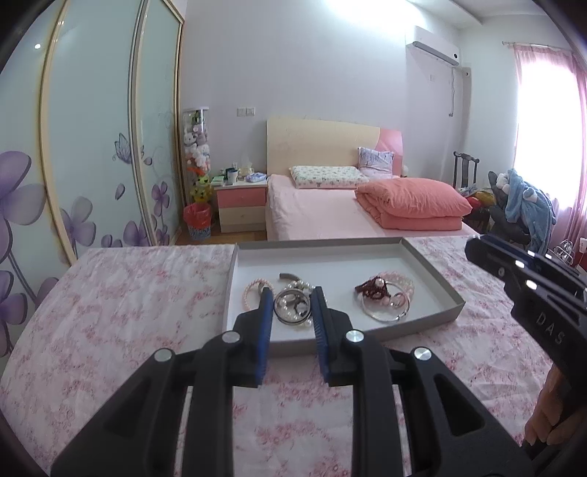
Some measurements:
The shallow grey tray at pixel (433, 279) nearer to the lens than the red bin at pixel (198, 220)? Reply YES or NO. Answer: YES
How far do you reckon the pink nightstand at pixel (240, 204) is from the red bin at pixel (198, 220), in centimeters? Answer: Approximately 39.9 cm
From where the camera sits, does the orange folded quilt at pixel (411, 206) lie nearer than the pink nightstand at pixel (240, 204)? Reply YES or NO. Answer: YES
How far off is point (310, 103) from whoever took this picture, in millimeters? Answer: Approximately 1925 mm
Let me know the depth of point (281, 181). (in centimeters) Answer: Approximately 196.9 cm
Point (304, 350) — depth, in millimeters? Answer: Approximately 223 mm
